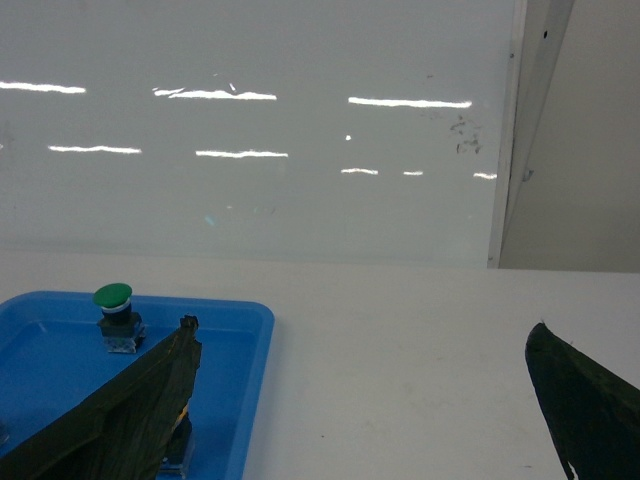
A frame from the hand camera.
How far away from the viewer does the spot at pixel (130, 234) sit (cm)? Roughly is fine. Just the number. 65
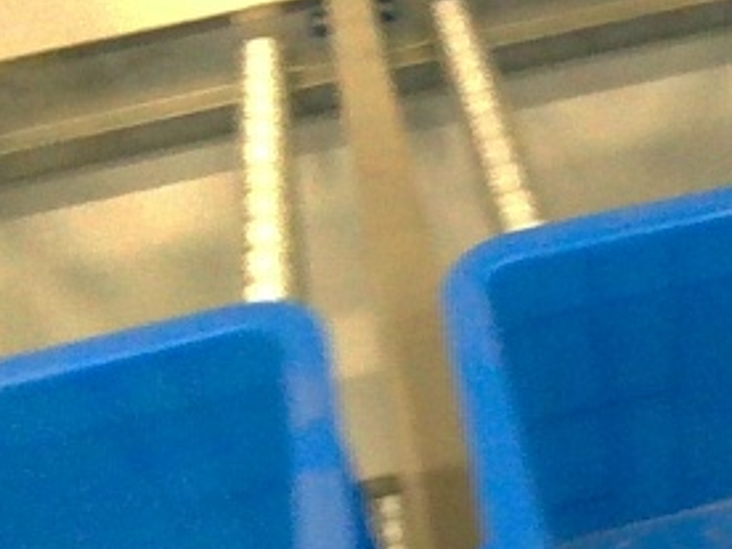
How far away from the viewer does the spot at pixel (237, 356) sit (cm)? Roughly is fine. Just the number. 37
